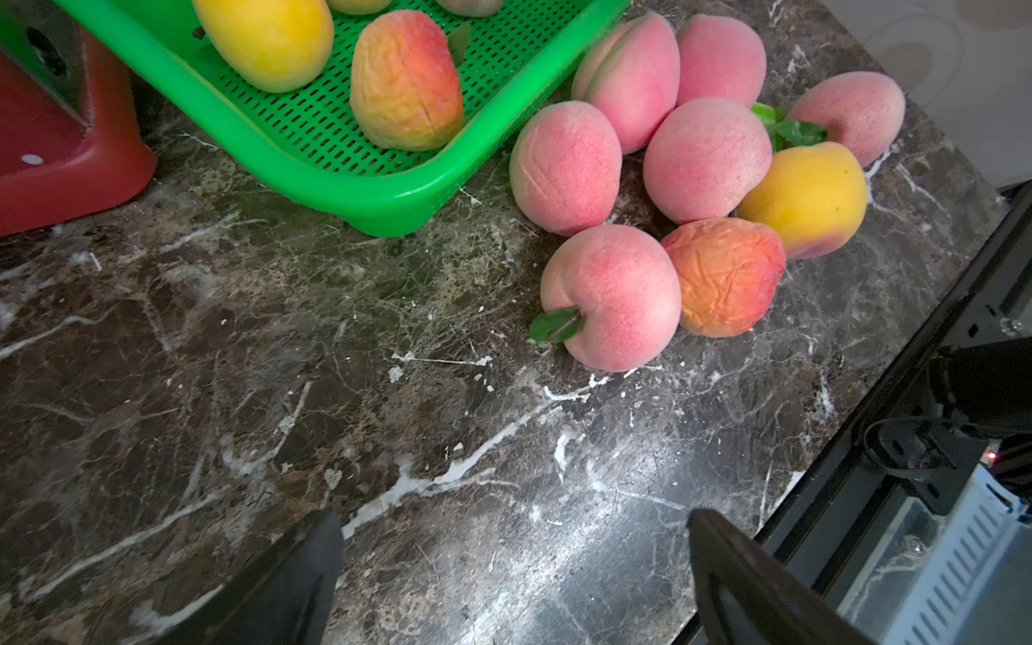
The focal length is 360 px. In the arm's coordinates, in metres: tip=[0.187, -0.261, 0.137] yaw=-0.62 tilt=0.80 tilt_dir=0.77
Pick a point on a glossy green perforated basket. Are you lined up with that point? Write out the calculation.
Glossy green perforated basket: at (292, 135)
Spot straight below the gripper: (473, 480)
Error right in the picture: about -0.131 m
Error up in the picture: about 0.211 m
Picture right, in the arm's axes = (cos(yaw), sin(yaw)) = (cos(-0.62), sin(-0.62)) = (0.814, -0.581)
Picture up, in the arm's axes = (-sin(yaw), cos(yaw)) = (0.581, 0.814)
Move = error right * picture right + error up * picture up = -0.131 * (0.814, -0.581) + 0.211 * (0.581, 0.814) = (0.016, 0.248) m
New position = tip + move = (0.187, -0.261) + (0.016, 0.248) = (0.203, -0.013) m
Distance to move = sqrt(0.016^2 + 0.248^2) = 0.249 m
Lined up (within 0.02 m)? 0.249 >= 0.02, so no
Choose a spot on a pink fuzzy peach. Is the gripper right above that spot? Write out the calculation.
Pink fuzzy peach: at (564, 164)
Spot straight below the gripper: (473, 480)
Error right in the picture: about 0.044 m
Error up in the picture: about 0.167 m
Picture right, in the arm's axes = (cos(yaw), sin(yaw)) = (cos(-0.62), sin(-0.62)) = (0.814, -0.581)
Picture up, in the arm's axes = (-sin(yaw), cos(yaw)) = (0.581, 0.814)
Move = error right * picture right + error up * picture up = 0.044 * (0.814, -0.581) + 0.167 * (0.581, 0.814) = (0.133, 0.110) m
New position = tip + move = (0.187, -0.261) + (0.133, 0.110) = (0.320, -0.151) m
Distance to move = sqrt(0.133^2 + 0.110^2) = 0.173 m
Lined up (within 0.02 m)? 0.173 >= 0.02, so no
